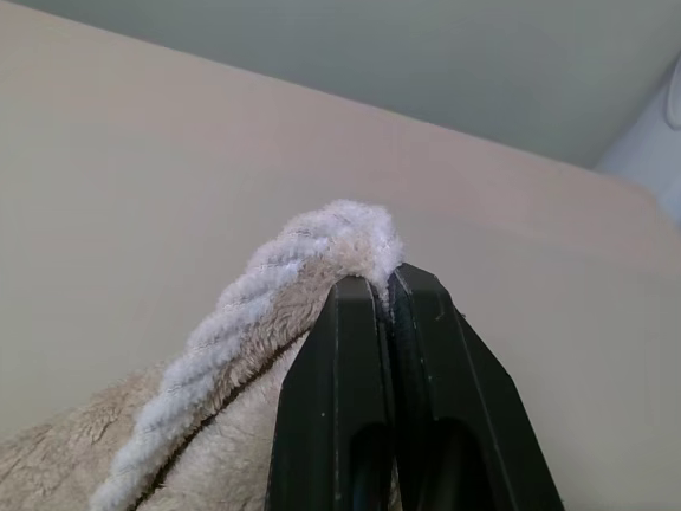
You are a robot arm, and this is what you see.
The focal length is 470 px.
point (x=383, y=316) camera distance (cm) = 8.6
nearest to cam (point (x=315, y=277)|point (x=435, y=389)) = point (x=435, y=389)
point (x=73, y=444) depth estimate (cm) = 10.2
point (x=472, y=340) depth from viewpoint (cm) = 7.2
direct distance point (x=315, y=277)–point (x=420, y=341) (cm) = 3.8
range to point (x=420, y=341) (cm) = 7.0
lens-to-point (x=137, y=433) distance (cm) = 8.2
